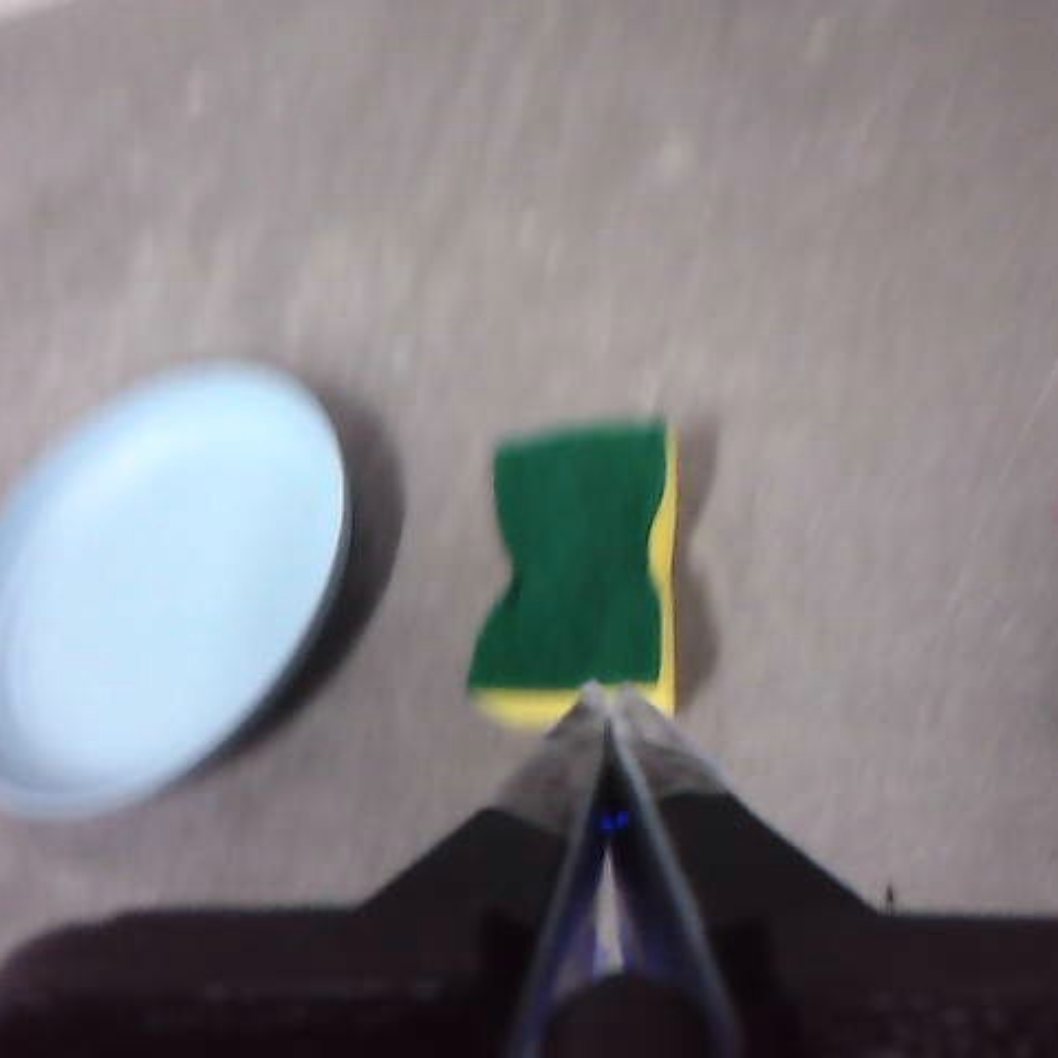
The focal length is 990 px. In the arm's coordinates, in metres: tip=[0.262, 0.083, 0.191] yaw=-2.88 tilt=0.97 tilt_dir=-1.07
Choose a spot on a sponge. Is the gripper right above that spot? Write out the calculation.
Sponge: at (585, 494)
Where the gripper would land: (815, 944)
Gap right in the image ≈ -0.056 m
Gap up in the image ≈ 0.137 m
Image right, in the arm's axes = (cos(yaw), sin(yaw)) = (cos(-2.88), sin(-2.88)) = (-0.966, -0.259)
Image up, in the arm's axes = (-sin(yaw), cos(yaw)) = (0.259, -0.966)
Move = gap right * image right + gap up * image up = -0.056 * (-0.966, -0.259) + 0.137 * (0.259, -0.966) = (0.090, -0.118) m
New position = tip + move = (0.262, 0.083) + (0.090, -0.118) = (0.352, -0.035) m
Distance to move = sqrt(0.090^2 + (-0.118)^2) = 0.148 m
Lined up (within 0.02 m)? 0.148 >= 0.02, so no
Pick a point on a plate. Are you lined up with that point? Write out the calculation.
Plate: at (144, 594)
Where the gripper would land: (815, 944)
Gap right in the image ≈ -0.271 m
Gap up in the image ≈ 0.153 m
Image right, in the arm's axes = (cos(yaw), sin(yaw)) = (cos(-2.88), sin(-2.88)) = (-0.966, -0.259)
Image up, in the arm's axes = (-sin(yaw), cos(yaw)) = (0.259, -0.966)
Move = gap right * image right + gap up * image up = -0.271 * (-0.966, -0.259) + 0.153 * (0.259, -0.966) = (0.301, -0.078) m
New position = tip + move = (0.262, 0.083) + (0.301, -0.078) = (0.563, 0.005) m
Distance to move = sqrt(0.301^2 + (-0.078)^2) = 0.311 m
Lined up (within 0.02 m)? 0.311 >= 0.02, so no
